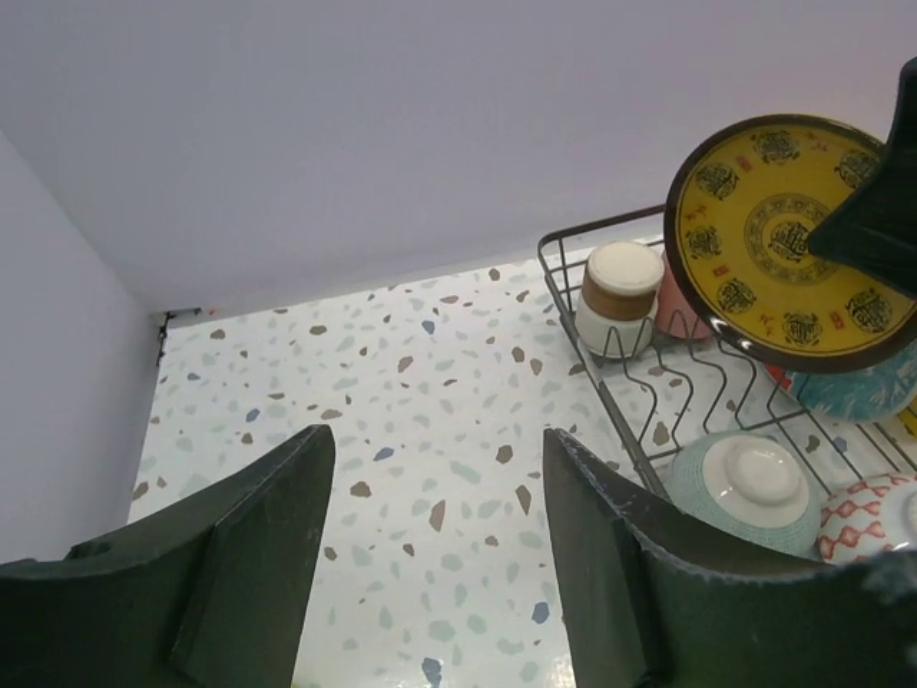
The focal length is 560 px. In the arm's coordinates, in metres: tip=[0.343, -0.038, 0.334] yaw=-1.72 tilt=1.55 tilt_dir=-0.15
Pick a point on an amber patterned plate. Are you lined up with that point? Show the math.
Amber patterned plate: at (750, 194)
Where the gripper would land, going straight down: (504, 676)
Offset right in the picture ≈ 0.171 m
Offset up in the picture ≈ 0.207 m
Picture right, in the arm's axes = (cos(yaw), sin(yaw)) = (cos(-1.72), sin(-1.72)) = (-0.149, -0.989)
Picture up, in the arm's axes = (-sin(yaw), cos(yaw)) = (0.989, -0.149)
Move = offset right × picture right + offset up × picture up = 0.171 × (-0.149, -0.989) + 0.207 × (0.989, -0.149) = (0.179, -0.200) m
Target = tip + move = (0.343, -0.038) + (0.179, -0.200) = (0.522, -0.238) m
Length of the move = √(0.179² + (-0.200)²) = 0.268 m
Lined up (within 0.02 m)? 0.268 ≥ 0.02, so no
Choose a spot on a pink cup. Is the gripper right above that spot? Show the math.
Pink cup: at (674, 318)
Where the gripper would land, going straight down: (504, 676)
Offset right in the picture ≈ 0.173 m
Offset up in the picture ≈ 0.276 m
Picture right, in the arm's axes = (cos(yaw), sin(yaw)) = (cos(-1.72), sin(-1.72)) = (-0.149, -0.989)
Picture up, in the arm's axes = (-sin(yaw), cos(yaw)) = (0.989, -0.149)
Move = offset right × picture right + offset up × picture up = 0.173 × (-0.149, -0.989) + 0.276 × (0.989, -0.149) = (0.247, -0.212) m
Target = tip + move = (0.343, -0.038) + (0.247, -0.212) = (0.590, -0.250) m
Length of the move = √(0.247² + (-0.212)²) = 0.326 m
Lined up (within 0.02 m)? 0.326 ≥ 0.02, so no
